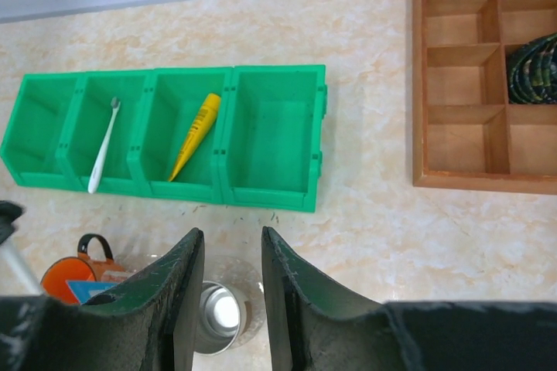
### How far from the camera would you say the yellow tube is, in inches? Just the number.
19.3

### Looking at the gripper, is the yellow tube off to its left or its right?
left

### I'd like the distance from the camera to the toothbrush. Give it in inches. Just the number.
19.1

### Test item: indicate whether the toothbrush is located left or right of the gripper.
left

